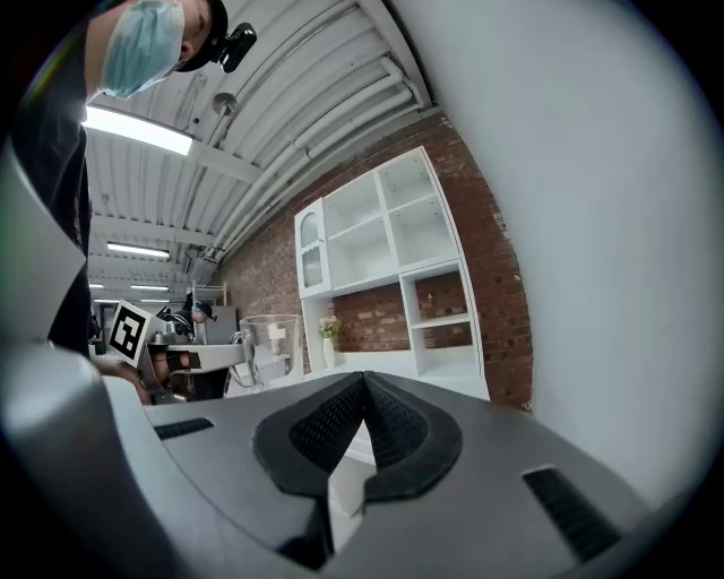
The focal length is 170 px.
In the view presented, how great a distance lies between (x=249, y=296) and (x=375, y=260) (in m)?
2.199

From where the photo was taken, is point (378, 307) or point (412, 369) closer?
point (412, 369)

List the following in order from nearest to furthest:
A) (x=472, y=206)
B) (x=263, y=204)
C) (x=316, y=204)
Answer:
(x=472, y=206), (x=316, y=204), (x=263, y=204)

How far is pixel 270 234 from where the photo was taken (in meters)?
2.086

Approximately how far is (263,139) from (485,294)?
2.451 metres

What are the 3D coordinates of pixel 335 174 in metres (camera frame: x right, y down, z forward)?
(-0.284, -1.127, 1.535)

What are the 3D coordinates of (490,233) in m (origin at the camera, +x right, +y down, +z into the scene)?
(0.743, -0.310, 0.845)

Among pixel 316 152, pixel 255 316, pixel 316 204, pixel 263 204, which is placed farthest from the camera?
pixel 255 316

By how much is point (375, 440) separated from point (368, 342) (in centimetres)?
118.2

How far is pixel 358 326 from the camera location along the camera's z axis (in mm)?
1277

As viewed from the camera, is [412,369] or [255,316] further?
[255,316]

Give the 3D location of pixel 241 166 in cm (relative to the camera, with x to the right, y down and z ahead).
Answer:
(-142.6, -139.8, 149.9)

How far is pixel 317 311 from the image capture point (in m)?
1.230

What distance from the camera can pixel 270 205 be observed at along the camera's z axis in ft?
6.121

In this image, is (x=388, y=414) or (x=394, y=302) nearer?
(x=388, y=414)

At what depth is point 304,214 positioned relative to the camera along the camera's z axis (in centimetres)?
118.5

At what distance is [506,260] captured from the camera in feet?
2.609

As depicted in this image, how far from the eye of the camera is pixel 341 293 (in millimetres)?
1173

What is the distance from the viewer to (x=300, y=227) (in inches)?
47.41

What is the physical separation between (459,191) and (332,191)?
1149 mm

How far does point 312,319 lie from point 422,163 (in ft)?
4.084

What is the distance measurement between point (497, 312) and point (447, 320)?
0.399 m

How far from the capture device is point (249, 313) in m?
2.313
